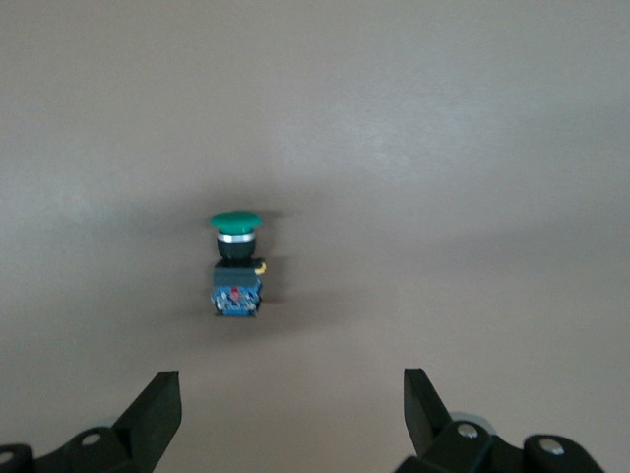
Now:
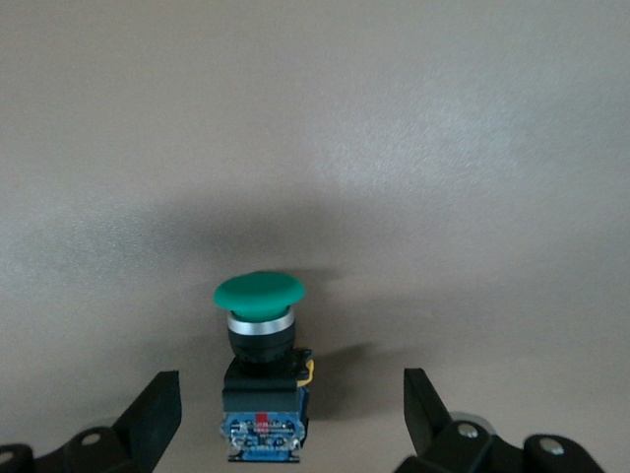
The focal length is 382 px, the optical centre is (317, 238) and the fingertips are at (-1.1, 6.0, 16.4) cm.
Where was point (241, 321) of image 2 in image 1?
[224, 234]
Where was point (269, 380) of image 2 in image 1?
[239, 269]
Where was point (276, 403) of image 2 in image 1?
[243, 282]
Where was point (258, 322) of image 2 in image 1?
[234, 235]
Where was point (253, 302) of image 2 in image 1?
[232, 223]
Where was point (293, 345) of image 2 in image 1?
[254, 252]
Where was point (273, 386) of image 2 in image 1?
[242, 272]
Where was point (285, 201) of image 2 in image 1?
[252, 170]
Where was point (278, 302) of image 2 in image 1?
[246, 224]
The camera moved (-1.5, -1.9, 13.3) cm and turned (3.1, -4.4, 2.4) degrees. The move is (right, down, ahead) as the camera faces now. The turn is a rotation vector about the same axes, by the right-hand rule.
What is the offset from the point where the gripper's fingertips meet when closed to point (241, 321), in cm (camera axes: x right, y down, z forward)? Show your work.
In image 1: (224, 234)
Lens distortion: small
Without the rotation = (224, 234) rotated by (-3.1, 4.4, -2.4) degrees = (255, 258)
Shift in y = 258 − 321 = -63 px
Pixels from centre = 258 − 238 = 20 px
Depth = (focal length × move down − pixels from centre × move ahead) / shift = (382 × (-1.9) − 20 × 13.3) / (-63) = (-725.8 − 266) / (-63) = -991.8 / (-63) = 15.7 cm
Right of the camera = (x − centre x) × depth / focal length = (241 − 317) × 15.7 / 382 = -3.1 cm
Down from the camera = (y − centre y) × depth / focal length = (321 − 238) × 15.7 / 382 = 3.4 cm
Offset = (right, down, depth) − fingertips = (-3.1, 3.4, 15.7) − (-1.1, 6.0, 16.4) = (-2.0, -2.6, -0.7) cm
If I closed now, would that point be between the fingertips? no
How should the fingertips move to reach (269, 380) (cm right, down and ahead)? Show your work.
In image 1: (239, 269)
Lens distortion: small
Without the rotation = (239, 269) rotated by (-3.1, 4.4, -2.4) degrees = (271, 292)
Shift in y = 292 − 380 = -88 px
Pixels from centre = 292 − 238 = 54 px
Depth = (focal length × move down − pixels from centre × move ahead) / shift = (382 × (-1.9) − 54 × 13.3) / (-88) = (-725.8 − 718.2) / (-88) = -1444 / (-88) = 16.4 cm
Right of the camera = (x − centre x) × depth / focal length = (269 − 317) × 16.4 / 382 = -2.1 cm
Down from the camera = (y − centre y) × depth / focal length = (380 − 238) × 16.4 / 382 = 6.1 cm
Offset = (right, down, depth) − fingertips = (-2.1, 6.1, 16.4) − (-1.1, 6.0, 16.4) = (-1.0, 0.1, 0.0) cm
If I closed now, would that point be between the fingertips? yes
